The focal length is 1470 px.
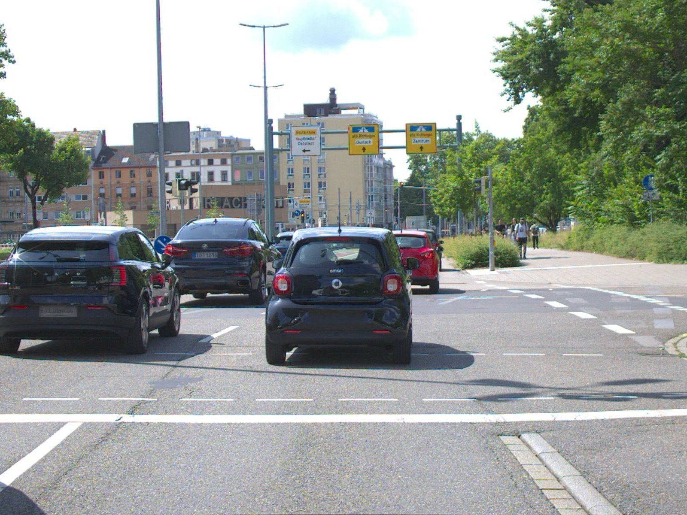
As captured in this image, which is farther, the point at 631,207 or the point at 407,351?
the point at 631,207

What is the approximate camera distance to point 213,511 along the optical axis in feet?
26.6

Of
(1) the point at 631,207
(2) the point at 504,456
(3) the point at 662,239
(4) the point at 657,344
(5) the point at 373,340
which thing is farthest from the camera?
(1) the point at 631,207

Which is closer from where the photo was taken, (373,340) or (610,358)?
(373,340)

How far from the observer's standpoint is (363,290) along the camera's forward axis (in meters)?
15.9

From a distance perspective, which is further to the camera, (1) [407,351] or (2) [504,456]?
(1) [407,351]

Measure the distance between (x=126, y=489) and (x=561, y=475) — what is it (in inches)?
107

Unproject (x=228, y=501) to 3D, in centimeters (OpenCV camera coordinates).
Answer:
(-65, 137, 830)

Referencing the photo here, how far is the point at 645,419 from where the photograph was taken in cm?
1165

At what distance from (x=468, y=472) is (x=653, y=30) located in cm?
4396

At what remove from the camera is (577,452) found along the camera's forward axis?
10.1 metres

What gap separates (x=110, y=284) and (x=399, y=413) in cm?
557

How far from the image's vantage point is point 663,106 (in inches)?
1939

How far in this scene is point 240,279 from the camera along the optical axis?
2757cm

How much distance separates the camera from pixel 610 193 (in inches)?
2714

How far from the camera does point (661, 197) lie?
5462 centimetres

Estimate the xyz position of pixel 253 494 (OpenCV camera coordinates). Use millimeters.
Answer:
(-521, 1359, 8506)

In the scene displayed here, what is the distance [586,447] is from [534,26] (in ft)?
211

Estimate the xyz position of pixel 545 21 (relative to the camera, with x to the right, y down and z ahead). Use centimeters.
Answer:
(961, -1116, 7012)

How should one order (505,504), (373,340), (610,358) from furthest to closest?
1. (610,358)
2. (373,340)
3. (505,504)

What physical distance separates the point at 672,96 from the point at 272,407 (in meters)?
39.9

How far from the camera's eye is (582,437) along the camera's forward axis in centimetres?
1094

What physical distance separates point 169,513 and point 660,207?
51.7m
